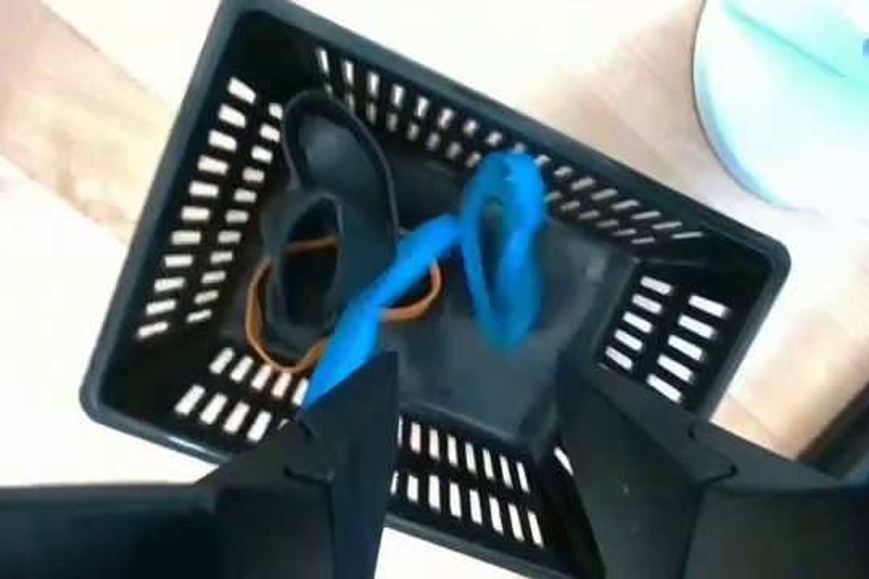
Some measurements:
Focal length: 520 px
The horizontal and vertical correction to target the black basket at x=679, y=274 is 7 centimetres to the right and 0 centimetres up.
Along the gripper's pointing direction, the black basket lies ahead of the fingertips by 6 centimetres.
